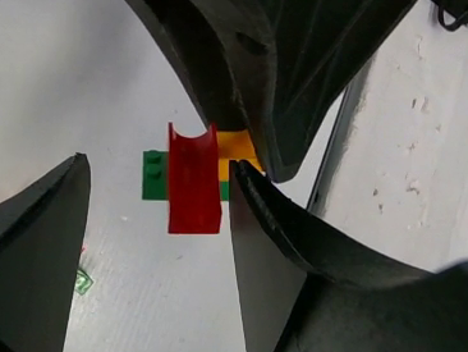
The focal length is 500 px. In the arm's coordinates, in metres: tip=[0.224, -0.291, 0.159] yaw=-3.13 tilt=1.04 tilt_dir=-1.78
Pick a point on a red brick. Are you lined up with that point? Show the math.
Red brick: at (192, 183)
Where the gripper would land, going straight down: (134, 166)
Gap right in the picture: about 0.012 m
Gap up in the picture: about -0.005 m
Picture right, in the arm's axes = (cos(yaw), sin(yaw)) = (cos(-3.13), sin(-3.13)) = (-1.000, -0.012)
Picture up, in the arm's axes = (-sin(yaw), cos(yaw)) = (0.012, -1.000)
Move = gap right * picture right + gap up * picture up = 0.012 * (-1.000, -0.012) + (-0.005) * (0.012, -1.000) = (-0.012, 0.005) m
New position = tip + move = (0.224, -0.291) + (-0.012, 0.005) = (0.212, -0.286) m
Distance to move = sqrt((-0.012)^2 + 0.005^2) = 0.013 m
Lined up (within 0.02 m)? 0.013 < 0.02, so yes
